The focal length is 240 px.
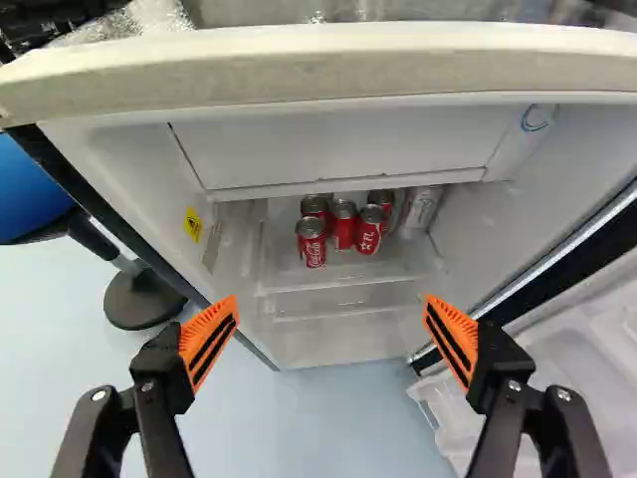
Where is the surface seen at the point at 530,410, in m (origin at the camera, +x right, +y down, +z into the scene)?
(0.087, 0.070, 0.100)

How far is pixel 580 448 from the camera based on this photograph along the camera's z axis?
78 millimetres

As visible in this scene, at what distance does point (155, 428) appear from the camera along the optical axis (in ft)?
0.289

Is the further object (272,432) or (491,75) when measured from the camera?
(272,432)

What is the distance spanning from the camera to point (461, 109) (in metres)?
0.215

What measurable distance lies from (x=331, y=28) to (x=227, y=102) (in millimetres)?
65

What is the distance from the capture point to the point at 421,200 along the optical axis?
0.445 meters

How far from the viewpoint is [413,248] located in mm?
535

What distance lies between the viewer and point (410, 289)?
0.597 meters

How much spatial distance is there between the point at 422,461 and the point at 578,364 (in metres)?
0.546

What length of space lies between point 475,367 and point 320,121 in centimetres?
21.2

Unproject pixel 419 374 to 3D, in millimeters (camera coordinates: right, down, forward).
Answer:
(264, 364, 684)

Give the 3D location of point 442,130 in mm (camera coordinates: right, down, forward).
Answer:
(113, -117, 234)

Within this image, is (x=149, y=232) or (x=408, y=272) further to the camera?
(x=408, y=272)

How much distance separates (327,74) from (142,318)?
902 mm

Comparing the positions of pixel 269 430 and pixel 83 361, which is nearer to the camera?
pixel 269 430

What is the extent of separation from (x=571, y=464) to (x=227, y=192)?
32.5cm

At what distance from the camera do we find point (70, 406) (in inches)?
26.01

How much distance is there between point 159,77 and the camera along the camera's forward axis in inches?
4.31

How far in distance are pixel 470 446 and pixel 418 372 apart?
20.6cm

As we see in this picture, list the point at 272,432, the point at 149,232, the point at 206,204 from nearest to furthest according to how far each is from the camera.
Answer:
the point at 149,232, the point at 206,204, the point at 272,432

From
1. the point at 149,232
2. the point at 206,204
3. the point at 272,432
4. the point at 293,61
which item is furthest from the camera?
the point at 272,432

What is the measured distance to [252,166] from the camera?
247 mm
